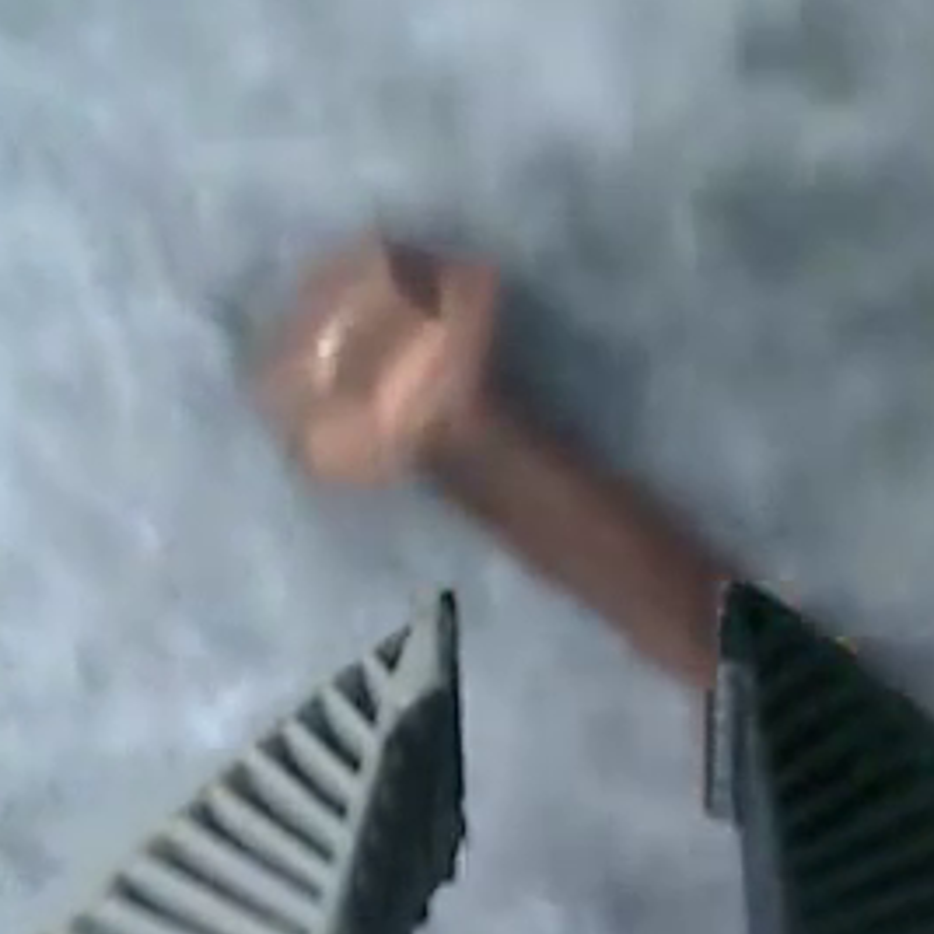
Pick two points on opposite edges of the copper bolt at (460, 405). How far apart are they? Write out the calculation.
True span ≈ 3.8 cm
Edge pixels: (292, 309), (715, 550)
Span in pixels = √((715 - 292)² + (550 - 309)²) = 487 px
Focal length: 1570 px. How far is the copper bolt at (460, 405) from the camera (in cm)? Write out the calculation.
Distance = focal length × true span / span in pixels = 1570 × 3.8 / 487 = 12.3 cm
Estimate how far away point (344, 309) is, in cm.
11.2
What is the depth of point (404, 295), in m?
0.112
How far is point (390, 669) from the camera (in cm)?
11.5
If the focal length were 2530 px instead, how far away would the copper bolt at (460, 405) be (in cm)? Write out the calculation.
Distance = focal length × true span / span in pixels = 2530 × 3.8 / 487 = 19.7 cm
